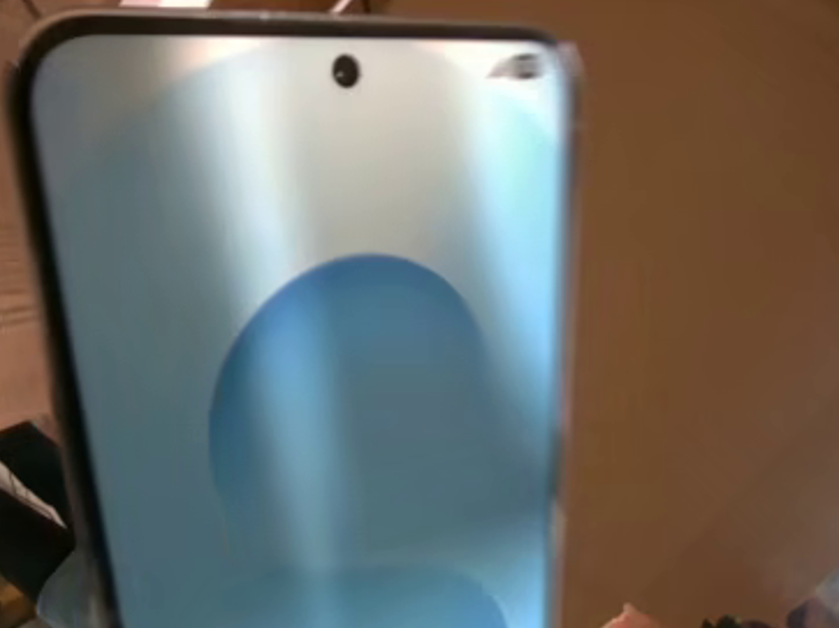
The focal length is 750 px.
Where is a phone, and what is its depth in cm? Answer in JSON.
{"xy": [295, 172], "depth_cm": 8.3}
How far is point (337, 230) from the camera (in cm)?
8.7
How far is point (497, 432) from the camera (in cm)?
10.5
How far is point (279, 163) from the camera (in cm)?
8.2
